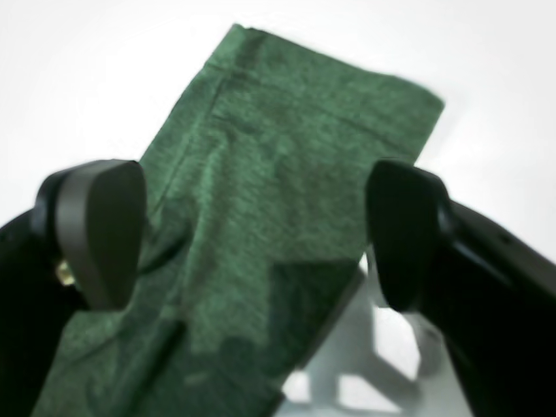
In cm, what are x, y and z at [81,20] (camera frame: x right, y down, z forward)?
(-10.9, -10.5, 19.7)

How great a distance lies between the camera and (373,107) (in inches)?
5.82

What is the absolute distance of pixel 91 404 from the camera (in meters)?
0.154

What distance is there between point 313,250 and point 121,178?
84mm

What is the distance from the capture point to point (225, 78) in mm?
165

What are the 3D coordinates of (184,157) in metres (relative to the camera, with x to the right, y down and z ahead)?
(-0.043, -0.023, 0.163)

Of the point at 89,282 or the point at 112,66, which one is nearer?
the point at 89,282

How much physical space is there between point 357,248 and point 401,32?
93mm

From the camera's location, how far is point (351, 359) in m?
0.134

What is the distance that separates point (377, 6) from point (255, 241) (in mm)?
114

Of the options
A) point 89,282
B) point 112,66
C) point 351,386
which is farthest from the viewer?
point 112,66

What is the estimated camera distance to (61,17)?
0.658ft

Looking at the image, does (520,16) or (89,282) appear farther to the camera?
(520,16)

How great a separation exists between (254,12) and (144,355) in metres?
0.162

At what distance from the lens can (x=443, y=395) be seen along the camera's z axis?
12.4cm

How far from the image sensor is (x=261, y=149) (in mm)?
155

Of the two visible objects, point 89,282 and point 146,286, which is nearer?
point 89,282

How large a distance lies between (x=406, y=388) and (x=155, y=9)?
208 mm

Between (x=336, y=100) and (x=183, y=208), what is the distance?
8.1cm

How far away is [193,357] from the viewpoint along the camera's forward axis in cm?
14.8

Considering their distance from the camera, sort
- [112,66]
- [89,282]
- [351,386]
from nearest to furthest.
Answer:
[89,282] → [351,386] → [112,66]

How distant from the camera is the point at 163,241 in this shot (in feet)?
0.516

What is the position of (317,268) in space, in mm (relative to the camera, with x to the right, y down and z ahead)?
(15, 24, 142)
